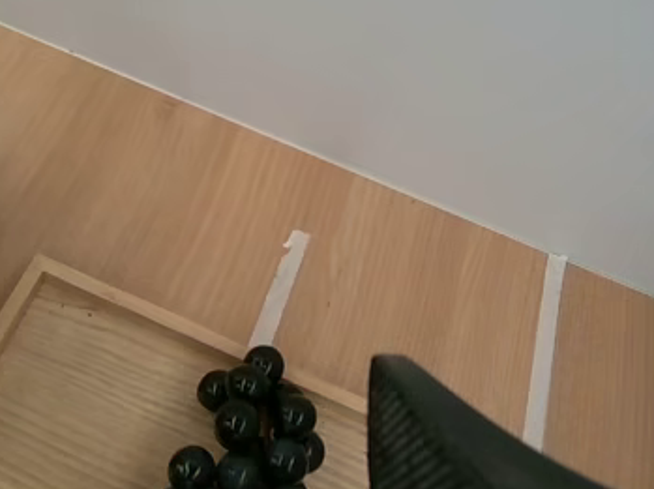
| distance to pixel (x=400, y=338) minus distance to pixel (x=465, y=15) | 8.2 cm |
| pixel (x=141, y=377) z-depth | 37.7 cm |
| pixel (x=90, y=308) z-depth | 38.5 cm |
